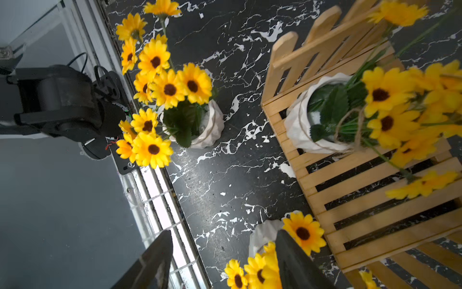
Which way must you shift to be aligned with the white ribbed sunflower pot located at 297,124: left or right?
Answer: That's right.
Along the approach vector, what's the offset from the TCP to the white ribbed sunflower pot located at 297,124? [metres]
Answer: It's 0.133 m.
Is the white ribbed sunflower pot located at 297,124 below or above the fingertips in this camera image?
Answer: In the camera image, the white ribbed sunflower pot located at 297,124 is above the fingertips.
